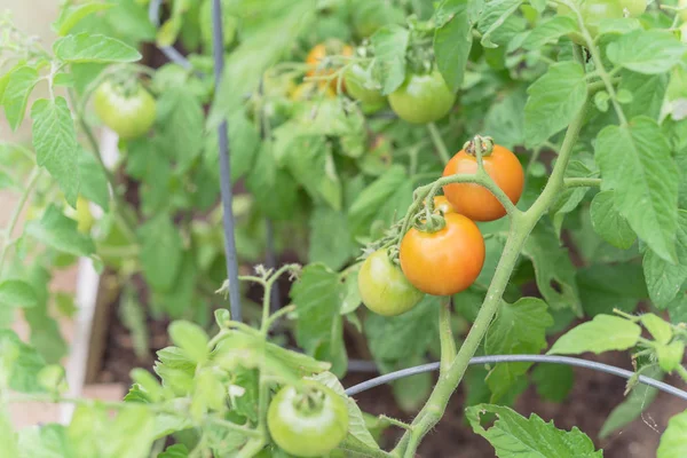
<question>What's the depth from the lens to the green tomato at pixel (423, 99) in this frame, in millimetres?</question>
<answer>around 812 millimetres</answer>
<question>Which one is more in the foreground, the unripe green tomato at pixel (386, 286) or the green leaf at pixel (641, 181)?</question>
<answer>the green leaf</answer>
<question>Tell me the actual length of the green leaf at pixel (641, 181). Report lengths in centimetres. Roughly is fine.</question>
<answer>around 8 centimetres</answer>
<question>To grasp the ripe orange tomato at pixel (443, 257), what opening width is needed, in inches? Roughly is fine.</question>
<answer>around 2 inches</answer>
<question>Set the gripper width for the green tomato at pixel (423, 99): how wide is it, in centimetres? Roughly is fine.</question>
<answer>around 5 centimetres</answer>
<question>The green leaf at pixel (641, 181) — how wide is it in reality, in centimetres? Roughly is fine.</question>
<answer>around 4 centimetres</answer>
